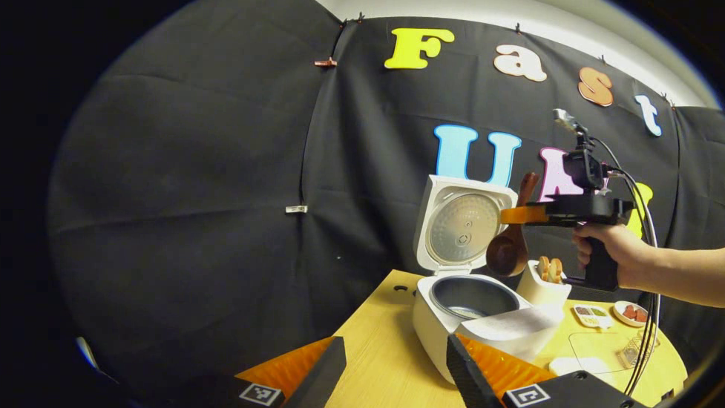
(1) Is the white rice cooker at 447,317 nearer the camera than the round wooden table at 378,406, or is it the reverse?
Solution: The round wooden table.
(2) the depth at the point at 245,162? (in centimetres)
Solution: Approx. 70.4cm.
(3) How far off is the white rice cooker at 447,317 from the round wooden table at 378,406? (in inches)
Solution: Approx. 8.8in.
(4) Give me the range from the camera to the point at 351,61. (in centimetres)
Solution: Approx. 90.9cm.
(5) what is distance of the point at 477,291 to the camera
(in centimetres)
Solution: Approx. 50.0cm.
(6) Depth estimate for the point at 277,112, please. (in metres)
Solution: Approx. 0.775m.
